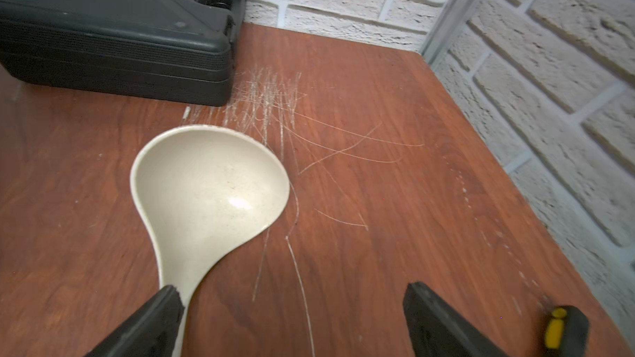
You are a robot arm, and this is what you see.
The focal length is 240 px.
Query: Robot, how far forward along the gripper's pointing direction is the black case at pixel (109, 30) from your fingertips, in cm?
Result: 13.5 cm
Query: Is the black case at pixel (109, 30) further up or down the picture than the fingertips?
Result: Up
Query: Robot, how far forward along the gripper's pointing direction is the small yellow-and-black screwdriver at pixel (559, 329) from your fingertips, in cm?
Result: 3.8 cm
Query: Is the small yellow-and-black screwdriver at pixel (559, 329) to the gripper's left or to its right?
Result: Right
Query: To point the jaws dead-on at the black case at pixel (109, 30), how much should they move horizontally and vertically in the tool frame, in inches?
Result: 5.5 in left and 3.6 in up
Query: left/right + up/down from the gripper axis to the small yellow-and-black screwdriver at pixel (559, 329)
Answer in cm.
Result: 18.3 cm right and 8.1 cm down
